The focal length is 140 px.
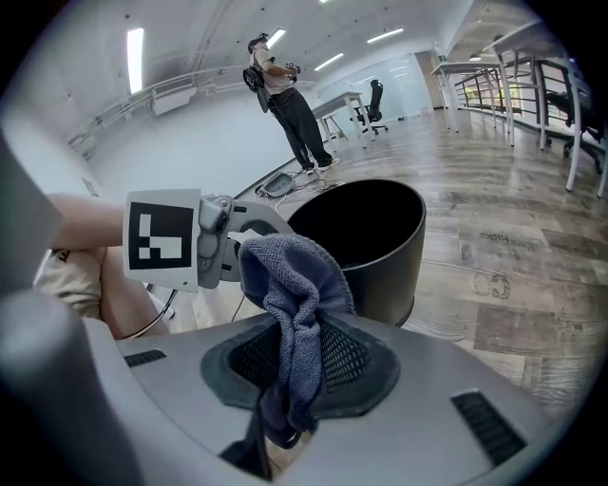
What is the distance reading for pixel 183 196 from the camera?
10.2 cm

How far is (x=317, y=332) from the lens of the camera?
0.091m

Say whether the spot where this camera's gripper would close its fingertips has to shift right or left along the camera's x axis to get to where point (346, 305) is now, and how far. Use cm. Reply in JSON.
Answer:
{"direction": "right", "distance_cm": 4.2}

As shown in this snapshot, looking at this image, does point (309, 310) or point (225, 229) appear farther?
point (225, 229)

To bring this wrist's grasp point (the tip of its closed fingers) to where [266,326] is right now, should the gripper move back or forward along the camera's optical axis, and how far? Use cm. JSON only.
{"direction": "back", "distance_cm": 2.6}

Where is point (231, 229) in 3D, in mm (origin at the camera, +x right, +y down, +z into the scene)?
(-80, -13, 152)

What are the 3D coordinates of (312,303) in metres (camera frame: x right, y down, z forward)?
(0.007, 0.043, 0.094)

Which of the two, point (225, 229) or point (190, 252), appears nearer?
point (190, 252)

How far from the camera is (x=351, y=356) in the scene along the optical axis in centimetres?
6.1

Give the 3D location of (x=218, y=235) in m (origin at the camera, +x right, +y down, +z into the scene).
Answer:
(-0.085, -0.005, 0.134)

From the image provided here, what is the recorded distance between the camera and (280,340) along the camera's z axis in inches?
3.59

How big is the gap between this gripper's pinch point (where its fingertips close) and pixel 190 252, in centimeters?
10.1

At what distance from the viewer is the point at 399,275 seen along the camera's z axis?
133 mm

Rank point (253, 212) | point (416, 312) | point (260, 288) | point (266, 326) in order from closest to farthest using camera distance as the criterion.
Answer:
point (266, 326), point (260, 288), point (253, 212), point (416, 312)

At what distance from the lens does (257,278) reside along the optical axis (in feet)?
0.330

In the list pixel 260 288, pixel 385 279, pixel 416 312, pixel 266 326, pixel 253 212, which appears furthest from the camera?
pixel 416 312

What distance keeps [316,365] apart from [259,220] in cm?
16.7

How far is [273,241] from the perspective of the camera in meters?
0.095

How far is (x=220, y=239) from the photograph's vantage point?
137 millimetres

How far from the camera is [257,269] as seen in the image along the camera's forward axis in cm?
9.9

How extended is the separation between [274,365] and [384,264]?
12.2 centimetres

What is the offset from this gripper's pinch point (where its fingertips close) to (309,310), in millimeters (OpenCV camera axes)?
(12, -5, -13)

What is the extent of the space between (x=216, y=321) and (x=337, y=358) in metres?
0.592

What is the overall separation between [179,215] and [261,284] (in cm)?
9.3

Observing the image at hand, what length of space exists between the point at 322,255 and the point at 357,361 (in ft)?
0.217

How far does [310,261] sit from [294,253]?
0.039 feet

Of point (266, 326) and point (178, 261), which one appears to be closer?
point (266, 326)
